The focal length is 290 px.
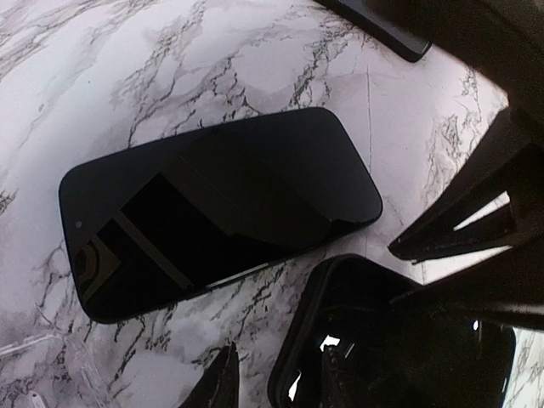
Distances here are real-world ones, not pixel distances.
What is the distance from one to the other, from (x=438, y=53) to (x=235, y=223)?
27.4 centimetres

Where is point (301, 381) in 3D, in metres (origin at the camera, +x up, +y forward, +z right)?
(-0.065, 0.096, 0.009)

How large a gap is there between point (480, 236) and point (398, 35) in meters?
0.193

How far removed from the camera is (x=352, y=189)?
137 mm

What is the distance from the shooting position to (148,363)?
0.319 feet

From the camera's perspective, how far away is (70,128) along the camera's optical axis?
0.123 metres

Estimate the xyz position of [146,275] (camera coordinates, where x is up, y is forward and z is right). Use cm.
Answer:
(-2.6, 10.2, -5.1)

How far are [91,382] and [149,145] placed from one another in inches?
4.25

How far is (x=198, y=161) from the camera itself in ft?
0.403

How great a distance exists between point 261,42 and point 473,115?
0.194m

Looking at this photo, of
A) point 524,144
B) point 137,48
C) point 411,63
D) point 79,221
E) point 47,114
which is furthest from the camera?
point 411,63

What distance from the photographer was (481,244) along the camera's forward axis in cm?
10.3

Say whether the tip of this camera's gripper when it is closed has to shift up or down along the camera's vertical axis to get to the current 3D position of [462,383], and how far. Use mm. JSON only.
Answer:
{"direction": "down", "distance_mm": 37}

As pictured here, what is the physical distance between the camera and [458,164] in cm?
17.7

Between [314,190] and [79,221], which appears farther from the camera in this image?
[314,190]

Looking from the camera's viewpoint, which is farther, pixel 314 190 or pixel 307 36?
pixel 307 36

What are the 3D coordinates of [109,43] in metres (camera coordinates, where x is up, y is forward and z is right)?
(0.112, 0.148, -0.113)

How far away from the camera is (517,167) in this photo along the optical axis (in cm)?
6.8

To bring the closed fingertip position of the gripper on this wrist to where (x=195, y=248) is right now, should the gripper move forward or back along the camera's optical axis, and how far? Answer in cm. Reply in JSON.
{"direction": "forward", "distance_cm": 1.7}

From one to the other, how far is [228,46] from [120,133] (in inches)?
3.59

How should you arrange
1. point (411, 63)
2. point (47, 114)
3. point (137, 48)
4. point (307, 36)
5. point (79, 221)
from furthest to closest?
point (411, 63) → point (307, 36) → point (137, 48) → point (47, 114) → point (79, 221)

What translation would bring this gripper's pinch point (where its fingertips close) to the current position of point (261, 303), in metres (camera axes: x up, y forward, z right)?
(0.013, 0.024, -0.008)

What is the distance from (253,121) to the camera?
0.450 ft

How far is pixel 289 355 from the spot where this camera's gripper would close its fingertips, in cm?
0.7

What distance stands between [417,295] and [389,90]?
15.4 cm

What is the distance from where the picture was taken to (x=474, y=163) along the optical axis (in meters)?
0.082
